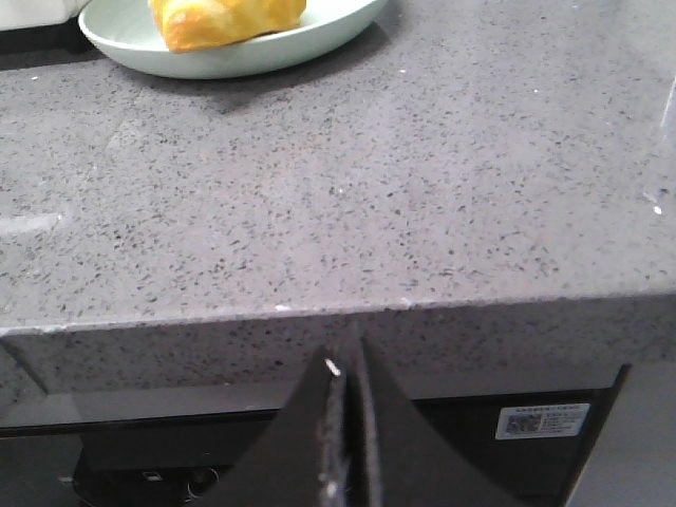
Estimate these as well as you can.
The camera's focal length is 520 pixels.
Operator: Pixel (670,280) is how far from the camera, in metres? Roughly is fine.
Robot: 0.16 m.
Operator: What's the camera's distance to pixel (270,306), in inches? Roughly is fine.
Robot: 7 in.
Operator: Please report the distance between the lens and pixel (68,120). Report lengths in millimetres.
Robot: 278 mm.
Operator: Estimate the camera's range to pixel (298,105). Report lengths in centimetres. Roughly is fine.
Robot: 26 cm.
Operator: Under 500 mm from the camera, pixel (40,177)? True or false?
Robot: True.
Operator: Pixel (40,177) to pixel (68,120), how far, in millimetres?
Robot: 54 mm.
